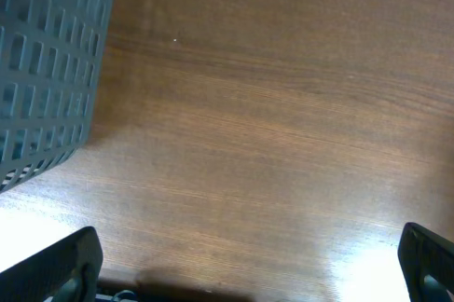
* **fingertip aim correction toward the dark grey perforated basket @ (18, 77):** 180 mm to the left, 11 mm up.
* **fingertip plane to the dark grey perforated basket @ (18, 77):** 154 mm.
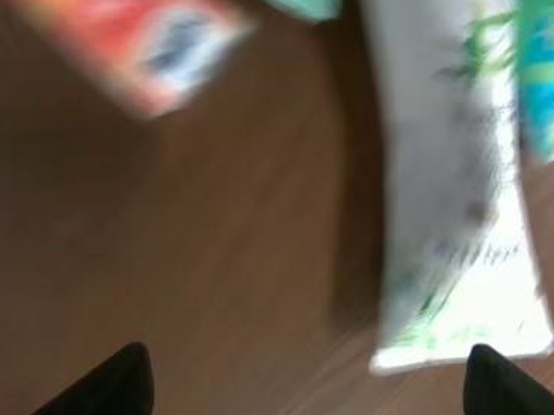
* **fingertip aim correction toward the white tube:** 59 mm to the right, 5 mm up.
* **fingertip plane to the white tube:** 115 mm.
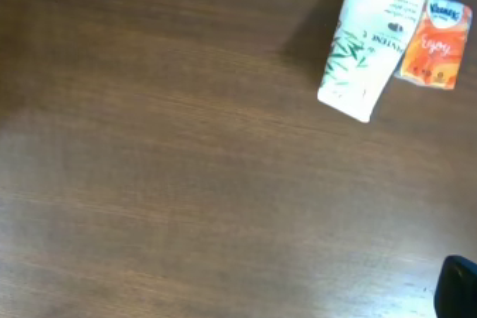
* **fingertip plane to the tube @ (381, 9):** 322 mm.
